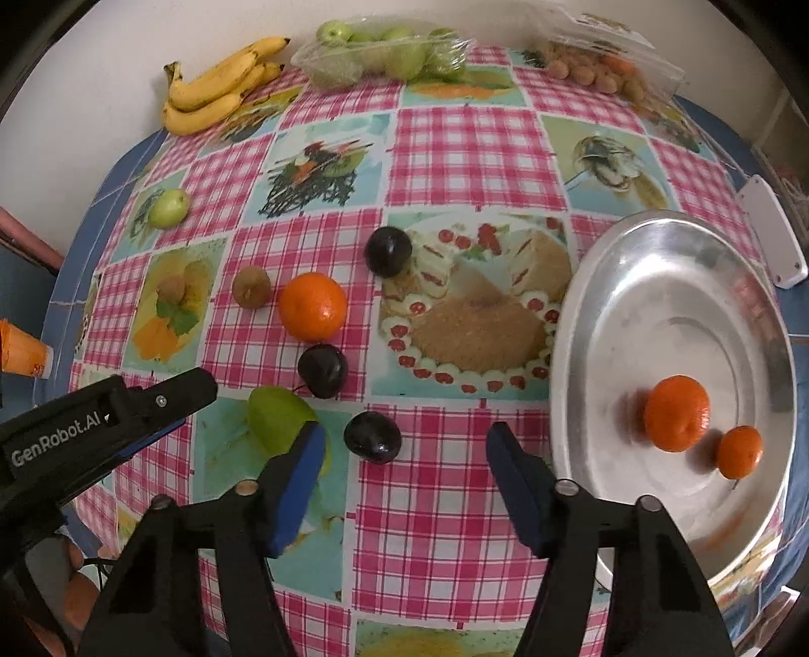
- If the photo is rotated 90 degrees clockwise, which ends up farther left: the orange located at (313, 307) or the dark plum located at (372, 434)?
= the dark plum
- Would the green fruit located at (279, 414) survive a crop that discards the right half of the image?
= yes
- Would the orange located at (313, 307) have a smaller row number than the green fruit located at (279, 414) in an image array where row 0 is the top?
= yes
